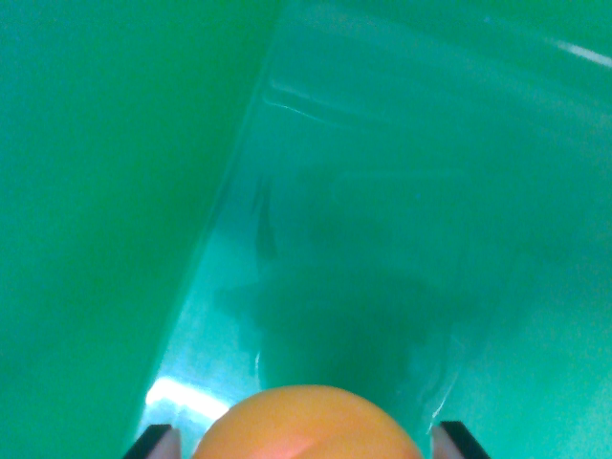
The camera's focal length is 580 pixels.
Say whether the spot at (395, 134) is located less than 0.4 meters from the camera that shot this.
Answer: yep
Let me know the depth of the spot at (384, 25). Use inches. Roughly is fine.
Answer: 7 inches
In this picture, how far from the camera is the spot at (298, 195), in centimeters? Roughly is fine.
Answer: 20 centimeters
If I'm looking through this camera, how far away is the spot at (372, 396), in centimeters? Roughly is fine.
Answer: 20 centimeters
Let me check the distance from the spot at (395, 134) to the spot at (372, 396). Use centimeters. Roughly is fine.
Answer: 9 centimeters
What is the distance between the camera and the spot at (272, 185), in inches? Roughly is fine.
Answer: 8 inches
